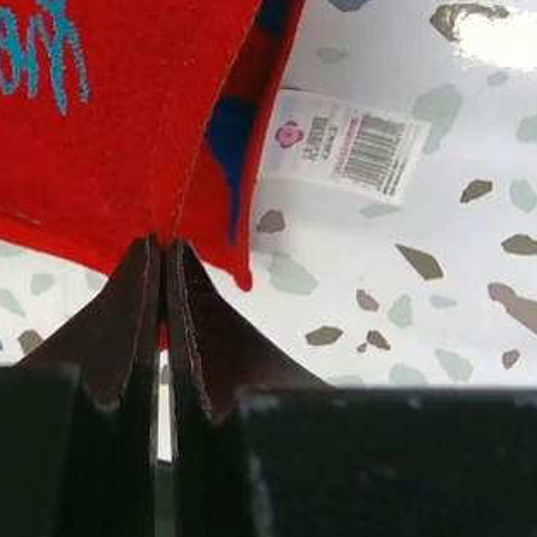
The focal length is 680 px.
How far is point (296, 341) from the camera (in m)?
0.253
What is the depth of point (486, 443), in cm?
3.2
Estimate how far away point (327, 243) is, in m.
0.230
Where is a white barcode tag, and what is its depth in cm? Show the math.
Pixel: (331, 141)
Opposite edges: (268, 131), (415, 161)
Size in pixels = √((415 − 268)² + (161 − 131)²) = 150 px
True size ≈ 4.6 cm
Depth = focal length × true size ÷ size in pixels = 680 × 4.6 ÷ 150 = 20.9 cm
